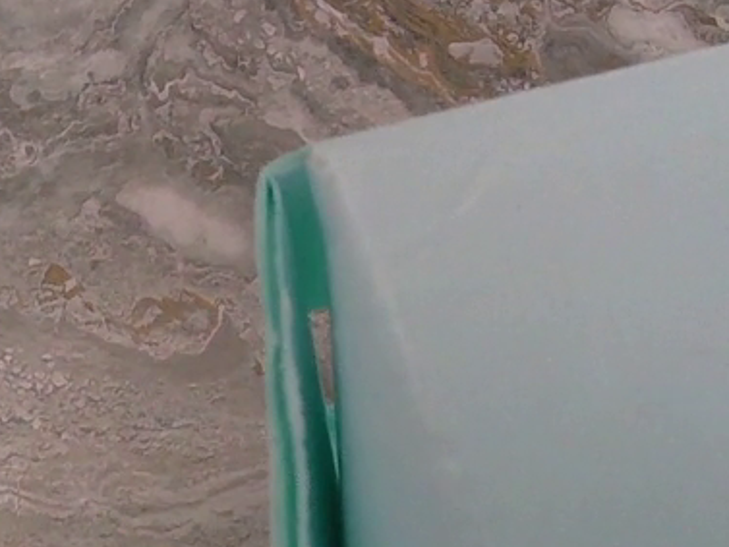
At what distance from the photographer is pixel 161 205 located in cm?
19.2

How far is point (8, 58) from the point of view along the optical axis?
188mm

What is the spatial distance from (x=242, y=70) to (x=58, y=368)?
90 millimetres

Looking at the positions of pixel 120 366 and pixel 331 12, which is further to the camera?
pixel 331 12

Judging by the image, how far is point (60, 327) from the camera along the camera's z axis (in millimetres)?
180

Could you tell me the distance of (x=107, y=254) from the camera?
186 mm

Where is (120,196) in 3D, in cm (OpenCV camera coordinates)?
(-6.1, -1.9, 18.9)

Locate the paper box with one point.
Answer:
[633, 403]

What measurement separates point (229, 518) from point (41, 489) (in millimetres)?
45

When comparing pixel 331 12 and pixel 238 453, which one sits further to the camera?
pixel 331 12

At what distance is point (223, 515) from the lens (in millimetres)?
183

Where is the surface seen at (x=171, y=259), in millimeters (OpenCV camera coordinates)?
(-48, -3, 190)

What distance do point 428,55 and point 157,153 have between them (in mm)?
81

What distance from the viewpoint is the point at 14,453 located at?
0.173 meters

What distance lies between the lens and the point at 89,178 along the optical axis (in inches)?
7.41

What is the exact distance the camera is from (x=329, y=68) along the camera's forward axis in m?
0.210

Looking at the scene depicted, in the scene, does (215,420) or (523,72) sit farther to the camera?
(523,72)
